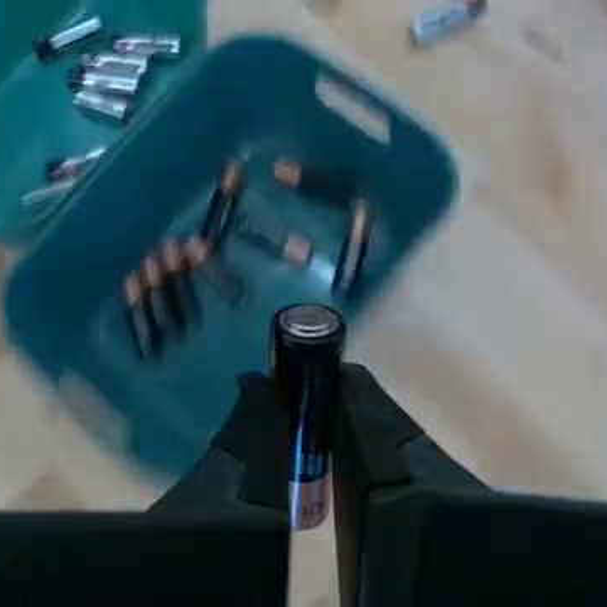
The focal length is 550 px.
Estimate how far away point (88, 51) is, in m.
0.371
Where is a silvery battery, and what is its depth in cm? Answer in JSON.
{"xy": [432, 32], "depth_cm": 34.2}
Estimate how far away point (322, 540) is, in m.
0.080
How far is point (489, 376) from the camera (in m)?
0.298
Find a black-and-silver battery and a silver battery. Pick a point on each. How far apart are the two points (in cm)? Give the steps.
Black-and-silver battery: pixel (49, 48), depth ≈ 37.0 cm
Silver battery: pixel (113, 64), depth ≈ 35.6 cm
Gap across the image ≈ 5.0 cm
Depth gap = 37.0 - 35.6 = 1.4 cm
Distance = √(gap across the image² + depth gap²) = √(5.0² + 1.4²) = 5.2 cm
